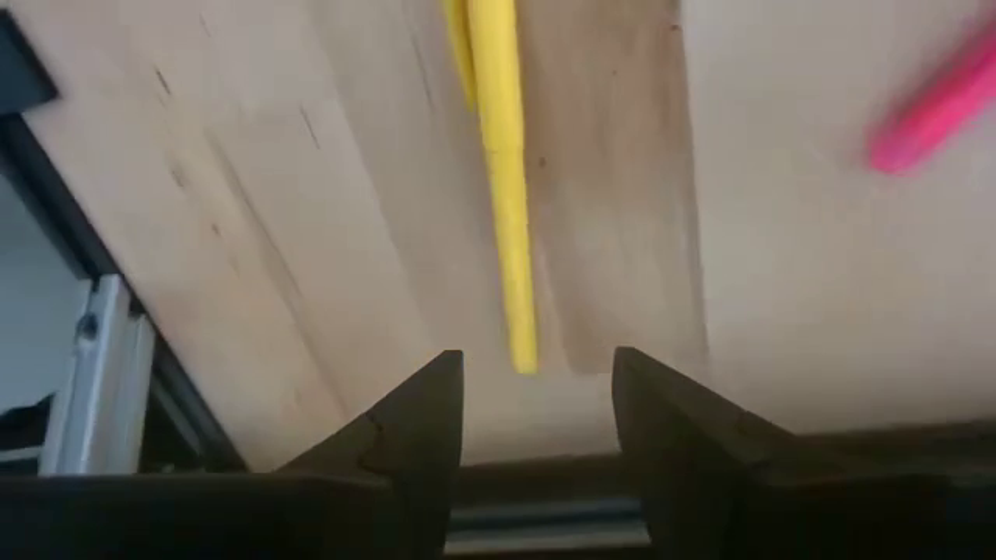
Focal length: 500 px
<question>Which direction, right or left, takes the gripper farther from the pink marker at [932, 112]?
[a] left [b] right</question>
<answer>a</answer>
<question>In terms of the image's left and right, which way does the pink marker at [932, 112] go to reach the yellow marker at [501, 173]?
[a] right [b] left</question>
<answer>b</answer>
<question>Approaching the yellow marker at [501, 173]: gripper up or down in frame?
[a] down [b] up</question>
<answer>b</answer>
